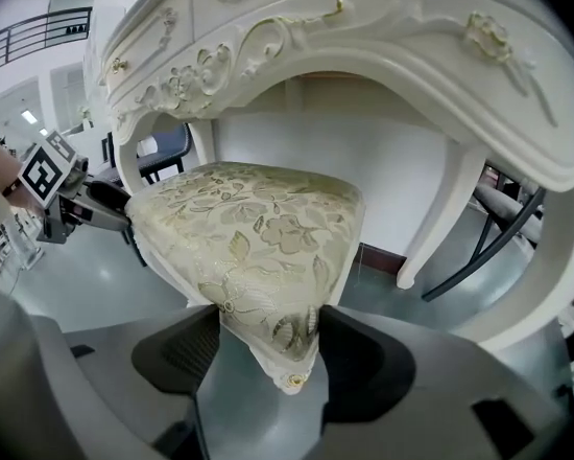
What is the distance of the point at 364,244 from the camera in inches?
24.40

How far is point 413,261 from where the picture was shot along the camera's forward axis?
18.85 inches

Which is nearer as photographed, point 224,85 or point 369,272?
point 224,85

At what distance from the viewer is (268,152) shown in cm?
56.1

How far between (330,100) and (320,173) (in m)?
0.230

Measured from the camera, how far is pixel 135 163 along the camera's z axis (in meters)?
0.352

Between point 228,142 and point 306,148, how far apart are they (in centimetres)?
36.1

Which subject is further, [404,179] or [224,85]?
[404,179]

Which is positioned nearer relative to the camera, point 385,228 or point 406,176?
point 406,176

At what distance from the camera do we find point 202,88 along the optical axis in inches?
4.67

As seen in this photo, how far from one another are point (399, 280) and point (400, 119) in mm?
570

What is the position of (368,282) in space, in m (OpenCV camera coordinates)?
(0.356, 0.227, 0.632)

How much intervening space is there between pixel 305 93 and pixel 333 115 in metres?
0.106

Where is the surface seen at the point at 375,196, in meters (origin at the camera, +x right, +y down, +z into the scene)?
(0.294, -0.111, 0.489)

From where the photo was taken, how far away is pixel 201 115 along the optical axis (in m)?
0.147

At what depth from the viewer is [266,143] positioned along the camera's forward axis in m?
0.544

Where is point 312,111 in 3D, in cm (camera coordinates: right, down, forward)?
(8.4, -36.1, 41.5)

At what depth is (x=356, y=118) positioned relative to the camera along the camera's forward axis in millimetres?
381

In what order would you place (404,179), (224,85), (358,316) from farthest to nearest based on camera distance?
(404,179), (224,85), (358,316)

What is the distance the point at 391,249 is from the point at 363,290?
0.658ft

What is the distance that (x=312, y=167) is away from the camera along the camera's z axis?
20.77 inches

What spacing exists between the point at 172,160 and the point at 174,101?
0.572 m

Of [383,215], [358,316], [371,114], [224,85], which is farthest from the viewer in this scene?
[383,215]
